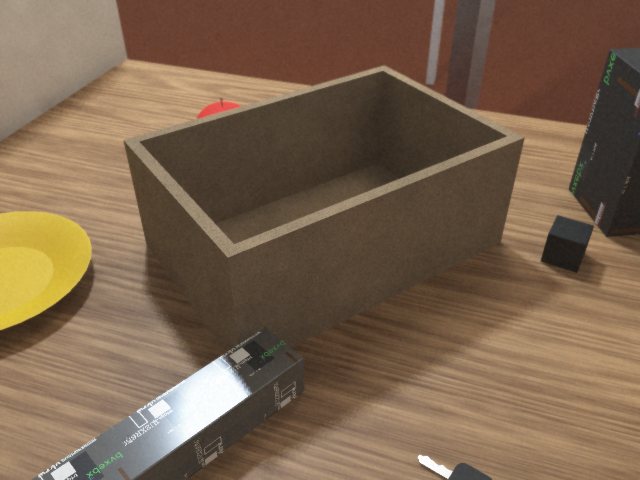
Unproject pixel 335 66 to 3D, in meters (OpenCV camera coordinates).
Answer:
(0.080, -0.894, 3.193)

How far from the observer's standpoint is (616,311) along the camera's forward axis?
0.553 meters

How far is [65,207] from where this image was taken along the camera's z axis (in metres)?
0.681

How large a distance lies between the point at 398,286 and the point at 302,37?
3.193 m

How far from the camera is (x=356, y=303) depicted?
0.541 m

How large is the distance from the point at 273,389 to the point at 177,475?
86mm

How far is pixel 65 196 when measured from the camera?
2.290ft

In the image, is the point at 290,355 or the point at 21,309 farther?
the point at 21,309

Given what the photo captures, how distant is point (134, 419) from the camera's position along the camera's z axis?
1.368ft

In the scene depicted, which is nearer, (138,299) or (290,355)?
(290,355)

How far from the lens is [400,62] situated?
127.34 inches

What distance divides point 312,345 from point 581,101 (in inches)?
107.99

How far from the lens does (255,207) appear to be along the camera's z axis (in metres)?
0.673

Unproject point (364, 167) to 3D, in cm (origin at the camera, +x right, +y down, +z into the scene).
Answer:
(5.3, -8.7, 74.0)

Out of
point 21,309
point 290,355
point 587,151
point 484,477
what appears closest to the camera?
point 484,477

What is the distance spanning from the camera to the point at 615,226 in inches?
24.82

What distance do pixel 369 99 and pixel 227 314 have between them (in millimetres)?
327

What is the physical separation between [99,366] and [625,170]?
51.1 cm

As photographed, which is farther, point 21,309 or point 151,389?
point 21,309

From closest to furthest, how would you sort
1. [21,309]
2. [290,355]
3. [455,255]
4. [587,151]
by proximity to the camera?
1. [290,355]
2. [21,309]
3. [455,255]
4. [587,151]

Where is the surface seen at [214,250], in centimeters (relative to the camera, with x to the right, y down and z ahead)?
(-7.6, 0.8, 44.4)

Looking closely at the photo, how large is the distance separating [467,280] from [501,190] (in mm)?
90

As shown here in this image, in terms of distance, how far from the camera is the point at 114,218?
665 millimetres
